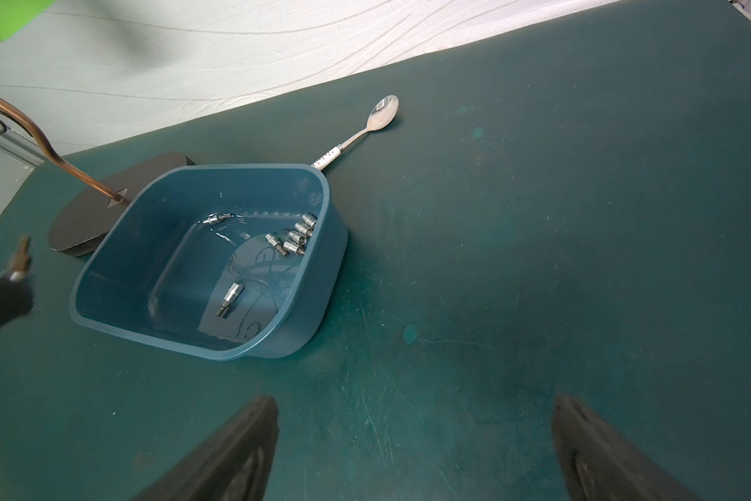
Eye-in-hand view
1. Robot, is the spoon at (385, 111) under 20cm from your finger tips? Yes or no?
No.
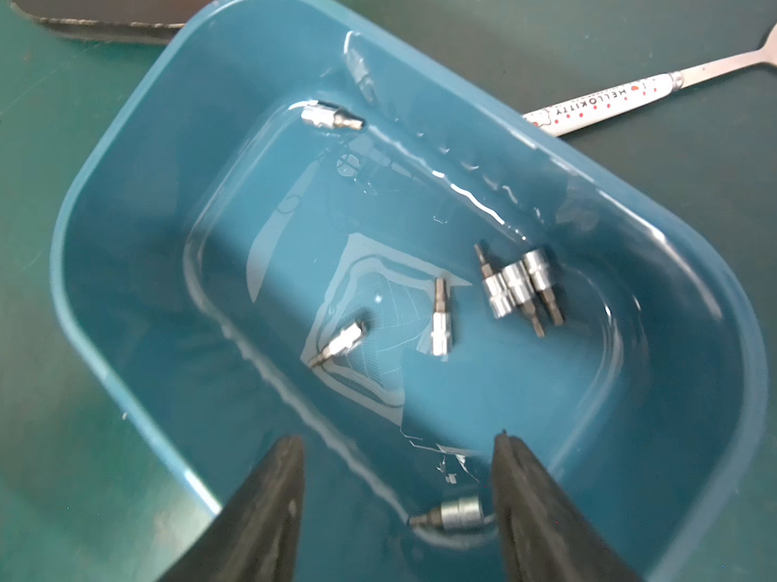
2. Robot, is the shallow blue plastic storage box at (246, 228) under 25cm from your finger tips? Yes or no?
Yes.
